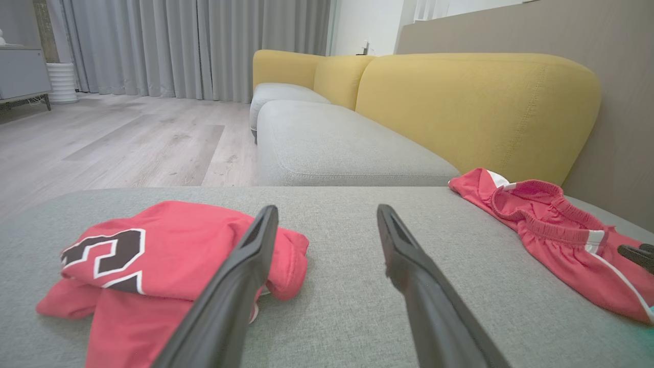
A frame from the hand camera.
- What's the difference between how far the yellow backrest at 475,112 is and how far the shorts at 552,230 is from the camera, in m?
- Approximately 0.457 m
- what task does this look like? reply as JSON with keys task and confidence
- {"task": "picking up or tidying clothes left on a sofa", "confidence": "medium"}
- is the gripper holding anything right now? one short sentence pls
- No, the jaws are open with nothing between them.
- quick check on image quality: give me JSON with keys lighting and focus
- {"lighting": "bright, even indoor light", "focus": "mostly sharp, a bit soft on the nearby gripper fingers"}
